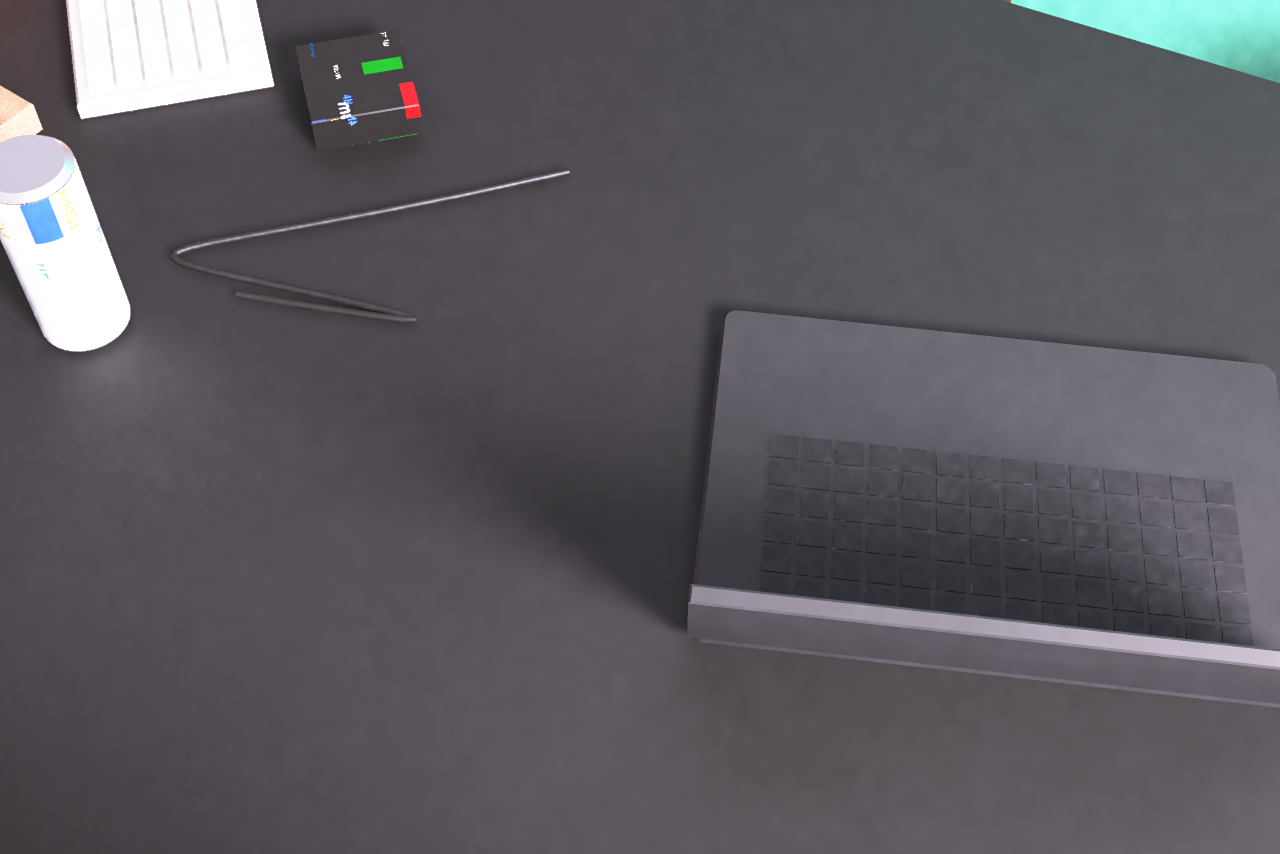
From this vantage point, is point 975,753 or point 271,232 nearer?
point 975,753

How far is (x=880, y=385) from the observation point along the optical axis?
92.4 centimetres

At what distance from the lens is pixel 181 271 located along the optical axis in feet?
3.217

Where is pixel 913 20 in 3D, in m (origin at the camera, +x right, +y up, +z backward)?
(0.200, 0.297, -1.138)

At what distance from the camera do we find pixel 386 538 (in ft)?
2.849

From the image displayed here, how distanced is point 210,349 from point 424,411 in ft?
0.460

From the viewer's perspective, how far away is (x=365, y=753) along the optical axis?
0.793m

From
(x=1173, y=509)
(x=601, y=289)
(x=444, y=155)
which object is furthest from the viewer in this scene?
(x=444, y=155)

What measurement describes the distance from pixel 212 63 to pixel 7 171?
0.257 meters

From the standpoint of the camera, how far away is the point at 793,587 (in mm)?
842

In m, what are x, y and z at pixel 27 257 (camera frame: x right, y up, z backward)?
(-0.341, 0.094, -0.869)

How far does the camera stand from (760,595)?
62.6 centimetres

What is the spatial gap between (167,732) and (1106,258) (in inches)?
25.10

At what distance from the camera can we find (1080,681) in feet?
2.682

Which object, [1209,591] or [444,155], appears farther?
[444,155]

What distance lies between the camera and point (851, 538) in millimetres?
860

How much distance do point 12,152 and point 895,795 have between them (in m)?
0.582
